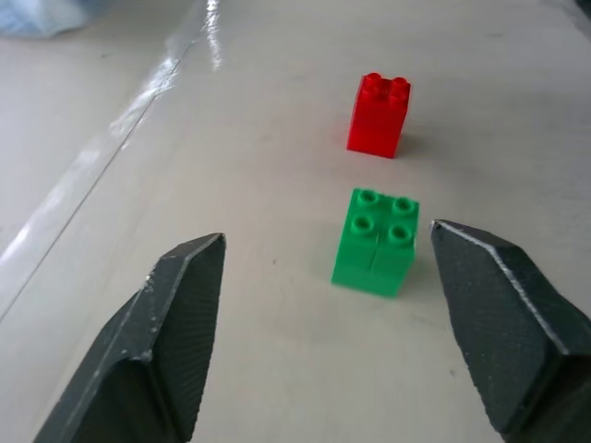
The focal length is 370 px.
The green cube seen at 378,241 — depth? 0.153 m
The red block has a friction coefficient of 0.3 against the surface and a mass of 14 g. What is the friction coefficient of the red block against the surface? The red block's friction coefficient against the surface is 0.3.
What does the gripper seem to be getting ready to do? It seems to be getting ready to pick up a toy block.
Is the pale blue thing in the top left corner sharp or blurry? It is blurry.
am i right that the spot at pixel 578,254 is further from camera than the spot at pixel 321,430
Answer yes or no. Yes
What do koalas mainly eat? Koalas mainly eat eucalyptus leaves.
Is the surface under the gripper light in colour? Yes, the surface is a light greyish colour.
